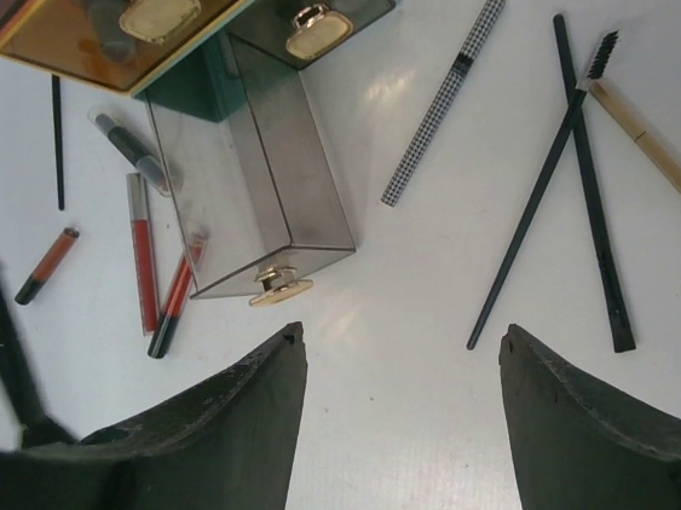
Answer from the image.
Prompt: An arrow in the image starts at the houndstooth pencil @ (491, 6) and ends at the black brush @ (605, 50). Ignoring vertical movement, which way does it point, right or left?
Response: right

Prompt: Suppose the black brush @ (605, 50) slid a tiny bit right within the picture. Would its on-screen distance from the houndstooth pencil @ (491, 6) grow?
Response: yes

